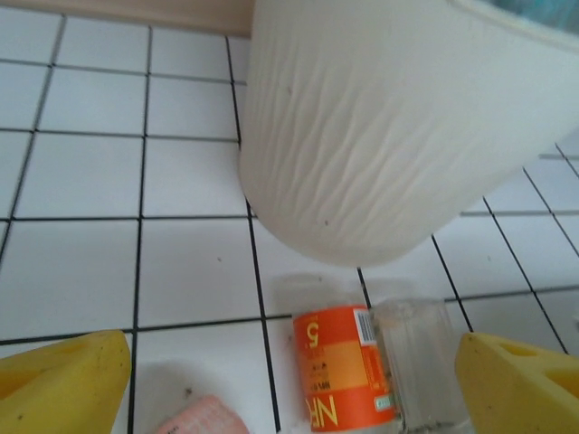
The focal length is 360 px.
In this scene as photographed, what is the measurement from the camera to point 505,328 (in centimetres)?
35.0

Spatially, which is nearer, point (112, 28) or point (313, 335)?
point (313, 335)

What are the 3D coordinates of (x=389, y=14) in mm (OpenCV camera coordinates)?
(41, -83, 144)

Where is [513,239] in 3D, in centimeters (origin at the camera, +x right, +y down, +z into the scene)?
(26.7, 2.4, 41.9)

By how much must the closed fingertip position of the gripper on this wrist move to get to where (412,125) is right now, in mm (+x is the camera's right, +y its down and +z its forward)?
(60, -81, 83)

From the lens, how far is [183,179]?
35.2 centimetres

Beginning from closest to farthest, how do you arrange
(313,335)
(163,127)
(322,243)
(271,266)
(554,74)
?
1. (554,74)
2. (313,335)
3. (322,243)
4. (271,266)
5. (163,127)

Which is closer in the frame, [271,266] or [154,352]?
[154,352]

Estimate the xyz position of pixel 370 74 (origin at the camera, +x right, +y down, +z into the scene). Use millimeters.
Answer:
(39, -68, 167)

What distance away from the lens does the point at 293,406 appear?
267 mm

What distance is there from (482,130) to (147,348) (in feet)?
0.85

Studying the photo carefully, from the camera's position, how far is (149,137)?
37.0cm

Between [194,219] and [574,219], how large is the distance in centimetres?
48.3

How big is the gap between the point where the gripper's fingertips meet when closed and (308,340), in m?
0.16

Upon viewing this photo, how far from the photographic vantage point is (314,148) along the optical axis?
225 millimetres

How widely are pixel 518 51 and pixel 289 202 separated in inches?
7.02

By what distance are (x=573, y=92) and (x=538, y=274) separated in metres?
0.32

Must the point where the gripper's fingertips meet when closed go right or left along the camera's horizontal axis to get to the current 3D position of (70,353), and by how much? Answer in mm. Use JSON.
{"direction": "left", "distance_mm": 49}

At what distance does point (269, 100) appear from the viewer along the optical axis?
235 mm

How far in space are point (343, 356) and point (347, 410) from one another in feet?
0.10

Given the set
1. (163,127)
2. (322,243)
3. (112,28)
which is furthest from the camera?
(112,28)

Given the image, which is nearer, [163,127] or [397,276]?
[397,276]

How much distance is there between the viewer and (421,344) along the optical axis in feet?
1.04

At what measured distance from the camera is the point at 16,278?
268 mm

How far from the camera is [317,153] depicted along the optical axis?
0.23m

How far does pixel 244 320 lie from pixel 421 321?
16.4 centimetres

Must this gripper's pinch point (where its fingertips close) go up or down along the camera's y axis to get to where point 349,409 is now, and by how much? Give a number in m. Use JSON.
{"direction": "down", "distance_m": 0.085}
